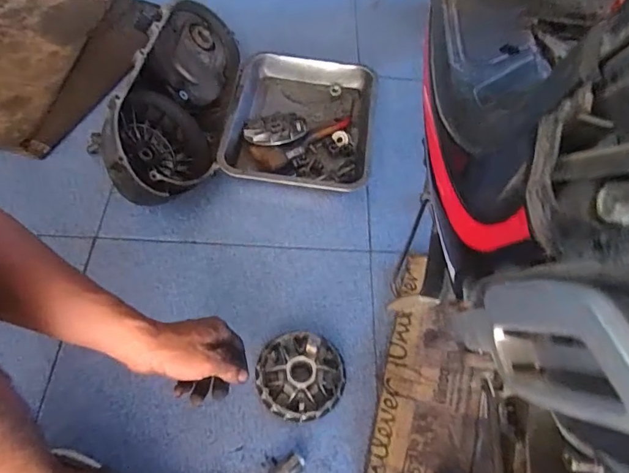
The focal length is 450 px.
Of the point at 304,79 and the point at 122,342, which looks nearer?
the point at 122,342

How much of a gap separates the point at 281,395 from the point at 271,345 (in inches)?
2.41

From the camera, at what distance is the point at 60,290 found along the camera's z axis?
387mm

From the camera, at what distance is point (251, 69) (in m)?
0.827

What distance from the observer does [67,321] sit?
39.9 centimetres

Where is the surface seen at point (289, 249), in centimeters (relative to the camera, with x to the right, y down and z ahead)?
(-3.8, 1.9, 67.0)

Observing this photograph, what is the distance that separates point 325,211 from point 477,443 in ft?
1.243

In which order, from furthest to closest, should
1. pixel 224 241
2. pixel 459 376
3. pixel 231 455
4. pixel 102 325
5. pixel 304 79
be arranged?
pixel 304 79 > pixel 224 241 > pixel 459 376 > pixel 231 455 > pixel 102 325

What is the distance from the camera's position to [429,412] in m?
0.542

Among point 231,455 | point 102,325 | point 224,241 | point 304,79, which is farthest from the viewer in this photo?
point 304,79

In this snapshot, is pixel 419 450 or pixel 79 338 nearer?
pixel 79 338

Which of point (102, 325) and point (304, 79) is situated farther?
point (304, 79)

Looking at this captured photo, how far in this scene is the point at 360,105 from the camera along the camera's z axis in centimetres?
84.2

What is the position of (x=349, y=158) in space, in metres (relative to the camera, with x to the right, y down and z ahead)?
(0.058, -0.131, 0.760)

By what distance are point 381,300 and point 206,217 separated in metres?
0.288

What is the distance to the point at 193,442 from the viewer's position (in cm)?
52.2

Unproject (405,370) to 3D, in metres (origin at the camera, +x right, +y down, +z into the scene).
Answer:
(0.114, 0.167, 0.566)

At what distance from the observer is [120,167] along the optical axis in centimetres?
57.4

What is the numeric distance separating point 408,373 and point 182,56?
0.618 metres

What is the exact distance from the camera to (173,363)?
433 mm

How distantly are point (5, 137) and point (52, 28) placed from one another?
30.8 centimetres

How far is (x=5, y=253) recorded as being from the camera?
1.174ft

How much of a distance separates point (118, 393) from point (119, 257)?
0.639 ft
